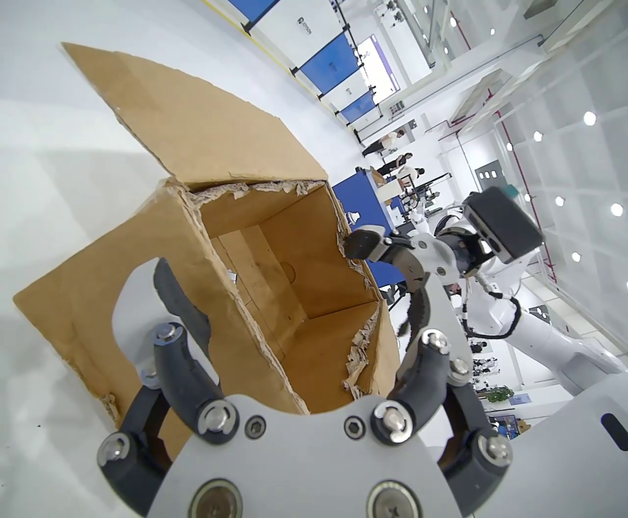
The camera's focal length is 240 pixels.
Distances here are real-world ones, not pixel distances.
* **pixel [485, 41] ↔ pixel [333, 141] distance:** 369 centimeters
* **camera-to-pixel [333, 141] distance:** 454 centimeters
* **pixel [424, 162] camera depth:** 683 centimeters
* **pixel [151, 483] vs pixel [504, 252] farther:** pixel [504, 252]
